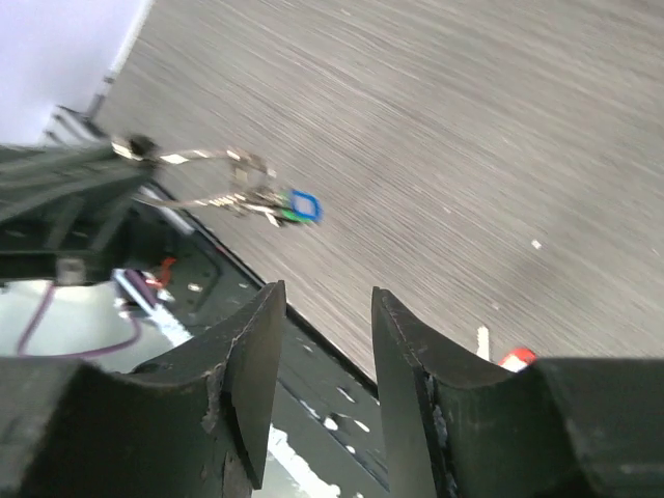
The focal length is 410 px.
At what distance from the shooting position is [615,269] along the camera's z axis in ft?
1.037

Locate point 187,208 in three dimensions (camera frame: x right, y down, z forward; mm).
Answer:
(-182, -51, 505)

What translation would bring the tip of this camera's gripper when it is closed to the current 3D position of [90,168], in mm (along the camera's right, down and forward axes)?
(-116, -57, 47)

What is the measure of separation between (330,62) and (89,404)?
1.478ft

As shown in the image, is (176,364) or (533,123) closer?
(176,364)

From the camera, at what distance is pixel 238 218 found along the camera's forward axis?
1.540 feet

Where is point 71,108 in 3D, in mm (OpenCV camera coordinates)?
(-417, -223, 638)

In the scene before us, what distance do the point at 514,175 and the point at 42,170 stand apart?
1.105 feet

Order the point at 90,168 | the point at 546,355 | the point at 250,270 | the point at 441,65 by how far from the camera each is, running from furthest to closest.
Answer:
1. the point at 250,270
2. the point at 441,65
3. the point at 546,355
4. the point at 90,168

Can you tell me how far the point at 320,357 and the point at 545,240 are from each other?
0.238 metres

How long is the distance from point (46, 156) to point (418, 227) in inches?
11.42

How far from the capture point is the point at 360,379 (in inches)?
15.75

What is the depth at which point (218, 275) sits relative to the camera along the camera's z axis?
0.473 meters

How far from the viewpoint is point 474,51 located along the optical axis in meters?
0.370

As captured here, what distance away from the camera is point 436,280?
373 mm

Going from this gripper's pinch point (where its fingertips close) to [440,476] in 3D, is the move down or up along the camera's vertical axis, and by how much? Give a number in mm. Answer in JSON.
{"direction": "down", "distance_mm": 19}

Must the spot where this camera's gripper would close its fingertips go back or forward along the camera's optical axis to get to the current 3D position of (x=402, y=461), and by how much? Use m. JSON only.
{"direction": "back", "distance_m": 0.065}

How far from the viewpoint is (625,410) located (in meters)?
0.032

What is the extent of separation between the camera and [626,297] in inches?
12.30

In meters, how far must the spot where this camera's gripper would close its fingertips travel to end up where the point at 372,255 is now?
0.254

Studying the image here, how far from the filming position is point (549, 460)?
0.035m

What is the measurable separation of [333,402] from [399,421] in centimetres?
34.3

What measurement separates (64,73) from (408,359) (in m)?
0.727

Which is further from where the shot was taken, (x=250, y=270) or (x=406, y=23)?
(x=250, y=270)

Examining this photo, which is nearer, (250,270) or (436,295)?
(436,295)

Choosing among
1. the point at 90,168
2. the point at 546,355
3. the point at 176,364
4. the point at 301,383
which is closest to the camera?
the point at 176,364

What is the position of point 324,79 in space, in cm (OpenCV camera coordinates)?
(-1.0, -18.2, 43.5)
